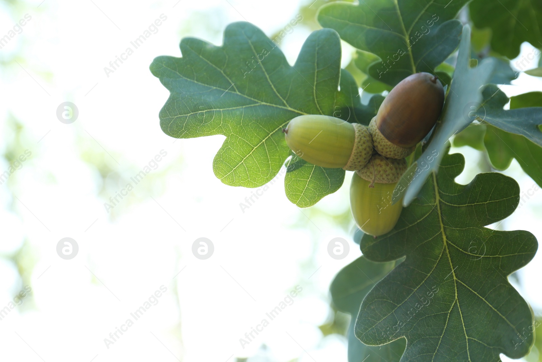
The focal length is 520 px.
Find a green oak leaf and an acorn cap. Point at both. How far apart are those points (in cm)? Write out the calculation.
Green oak leaf: pixel (248, 97), depth ≈ 19.7 cm
Acorn cap: pixel (382, 170), depth ≈ 17.6 cm
Difference in the image plane ≈ 5.4 cm
Depth difference = 19.7 − 17.6 = 2.1 cm
Distance = √(difference in the image plane² + depth difference²) = √(5.4² + 2.1²) = 5.8 cm
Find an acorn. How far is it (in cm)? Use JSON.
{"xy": [329, 141], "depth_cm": 16.9}
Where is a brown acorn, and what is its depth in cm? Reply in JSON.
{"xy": [407, 115], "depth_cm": 16.1}
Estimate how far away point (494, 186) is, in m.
0.180
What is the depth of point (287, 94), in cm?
19.7
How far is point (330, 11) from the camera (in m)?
0.207
